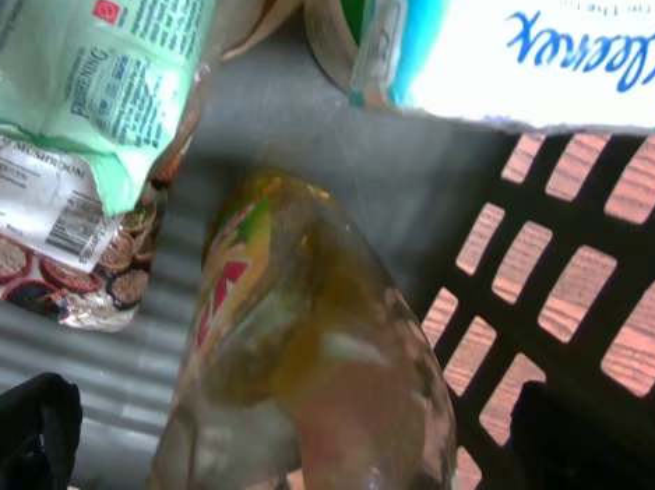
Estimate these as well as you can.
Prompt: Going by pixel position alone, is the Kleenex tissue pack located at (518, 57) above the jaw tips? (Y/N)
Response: Y.

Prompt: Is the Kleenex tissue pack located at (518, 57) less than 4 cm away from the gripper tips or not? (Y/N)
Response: N.

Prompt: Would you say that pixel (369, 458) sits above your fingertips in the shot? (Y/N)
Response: N.

